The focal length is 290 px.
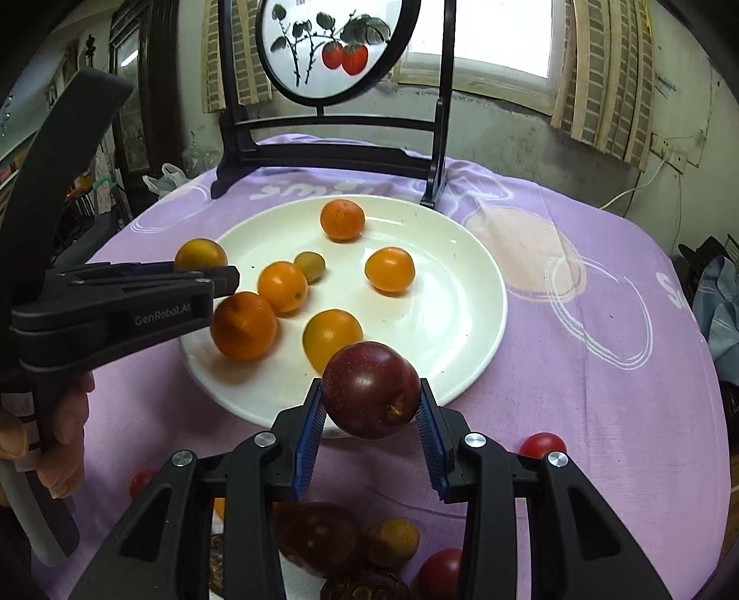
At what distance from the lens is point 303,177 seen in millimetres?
391

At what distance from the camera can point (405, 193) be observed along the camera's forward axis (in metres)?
0.36

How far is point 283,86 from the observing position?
316 millimetres

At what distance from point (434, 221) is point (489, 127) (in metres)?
0.76

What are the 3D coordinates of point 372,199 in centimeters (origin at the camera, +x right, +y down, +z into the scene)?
(0.3, -12.5, 29.0)

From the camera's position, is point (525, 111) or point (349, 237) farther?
point (525, 111)

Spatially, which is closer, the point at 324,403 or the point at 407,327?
the point at 324,403

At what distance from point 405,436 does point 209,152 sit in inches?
60.84

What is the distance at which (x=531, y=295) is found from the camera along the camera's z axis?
9.10 inches

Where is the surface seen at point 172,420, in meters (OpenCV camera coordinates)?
(-0.139, 0.074, 0.154)

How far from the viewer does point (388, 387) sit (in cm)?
9.6

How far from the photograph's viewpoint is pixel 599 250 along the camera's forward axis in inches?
10.74

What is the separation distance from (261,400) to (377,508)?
3.61 inches

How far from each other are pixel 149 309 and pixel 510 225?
0.34 m

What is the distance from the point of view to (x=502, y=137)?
2.378 feet

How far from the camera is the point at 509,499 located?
0.05m

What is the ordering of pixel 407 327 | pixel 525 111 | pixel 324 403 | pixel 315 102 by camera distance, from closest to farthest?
pixel 324 403 < pixel 407 327 < pixel 315 102 < pixel 525 111

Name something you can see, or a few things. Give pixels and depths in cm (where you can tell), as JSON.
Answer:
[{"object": "brown fruit", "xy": [393, 540], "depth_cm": 10.2}, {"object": "dark red plum", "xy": [370, 388], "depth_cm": 9.6}, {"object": "round painted screen", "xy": [333, 46]}]
